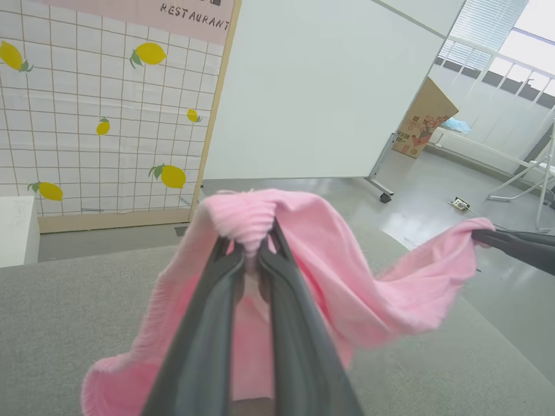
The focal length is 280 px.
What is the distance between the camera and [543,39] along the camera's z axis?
2763 mm

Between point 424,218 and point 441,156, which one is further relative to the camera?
point 441,156

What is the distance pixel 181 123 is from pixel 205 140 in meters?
0.095

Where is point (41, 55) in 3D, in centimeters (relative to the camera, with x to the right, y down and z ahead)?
(-49.5, -32.4, 50.9)

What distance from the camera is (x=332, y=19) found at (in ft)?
3.169

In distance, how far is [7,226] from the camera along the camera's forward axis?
0.573 meters

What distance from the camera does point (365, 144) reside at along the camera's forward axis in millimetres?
1518

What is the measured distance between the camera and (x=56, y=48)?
1.699 feet

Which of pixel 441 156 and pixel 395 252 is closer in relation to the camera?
pixel 395 252

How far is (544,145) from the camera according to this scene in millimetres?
3137

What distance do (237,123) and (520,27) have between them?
10.955 ft

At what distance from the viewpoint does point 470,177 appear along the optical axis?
2.821 metres

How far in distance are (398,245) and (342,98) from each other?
2.545 ft

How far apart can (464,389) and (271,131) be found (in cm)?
95.6

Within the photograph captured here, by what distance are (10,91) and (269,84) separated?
757 mm

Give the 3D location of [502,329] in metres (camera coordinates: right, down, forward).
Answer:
(0.854, 0.463, 1.167)

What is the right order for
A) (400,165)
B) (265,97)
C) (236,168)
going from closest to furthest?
(265,97)
(236,168)
(400,165)

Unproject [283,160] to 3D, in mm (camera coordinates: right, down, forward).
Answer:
(27, -218, 1283)

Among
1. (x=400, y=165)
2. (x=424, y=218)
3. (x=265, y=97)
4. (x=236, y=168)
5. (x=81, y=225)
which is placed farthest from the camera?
(x=400, y=165)

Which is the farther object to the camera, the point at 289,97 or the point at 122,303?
the point at 289,97

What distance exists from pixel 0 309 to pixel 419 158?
10.216 feet

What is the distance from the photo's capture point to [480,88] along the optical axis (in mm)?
3199

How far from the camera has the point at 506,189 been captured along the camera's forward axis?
112.33 inches
